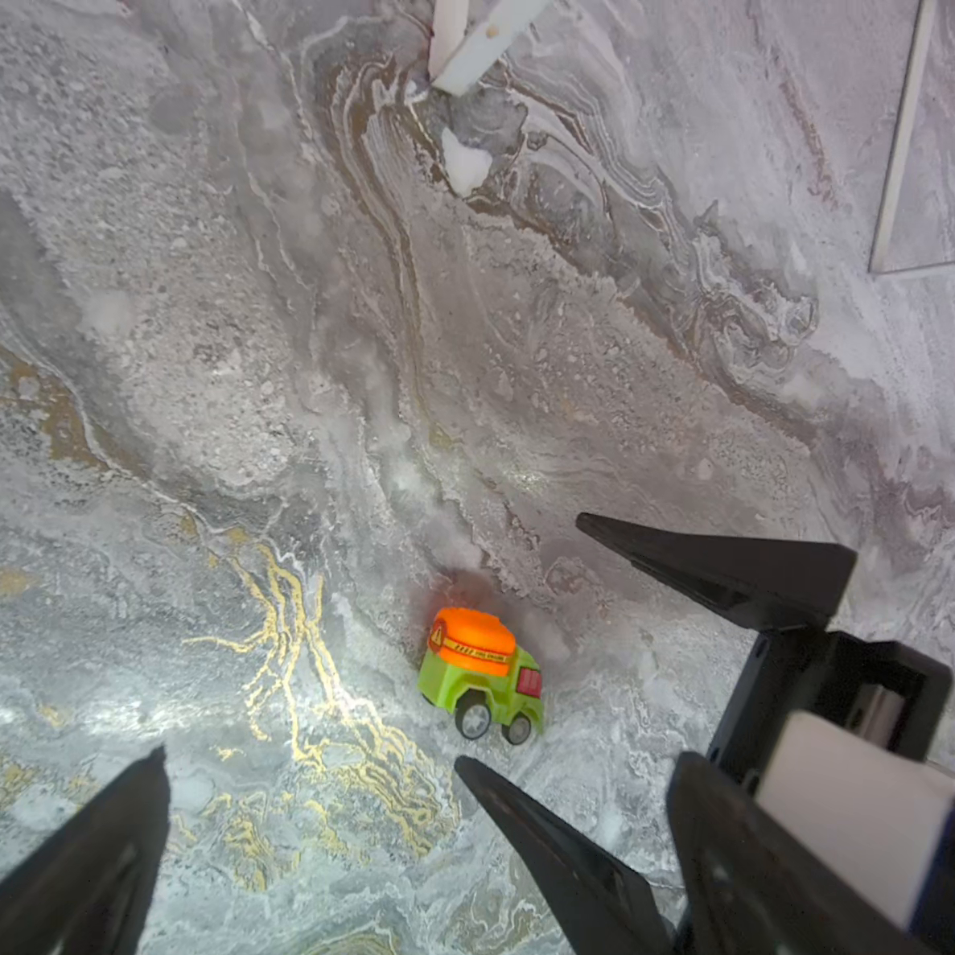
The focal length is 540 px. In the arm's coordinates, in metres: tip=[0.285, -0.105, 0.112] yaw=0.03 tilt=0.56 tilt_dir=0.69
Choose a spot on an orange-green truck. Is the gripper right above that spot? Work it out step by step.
Orange-green truck: at (481, 678)
Going straight down, the gripper lands at: (287, 595)
Error right in the image: about 0.062 m
Error up in the image: about -0.032 m
Image right, in the arm's axes = (cos(yaw), sin(yaw)) = (cos(0.03), sin(0.03)) = (1.000, 0.030)
Image up, in the arm's axes = (-sin(yaw), cos(yaw)) = (-0.030, 1.000)
Move = error right * image right + error up * image up = 0.062 * (1.000, 0.030) + (-0.032) * (-0.030, 1.000) = (0.063, -0.030) m
New position = tip + move = (0.285, -0.105) + (0.063, -0.030) = (0.348, -0.135) m
Length of the move = sqrt(0.063^2 + (-0.030)^2) = 0.070 m
Lined up (within 0.02 m)? 0.070 >= 0.02, so no
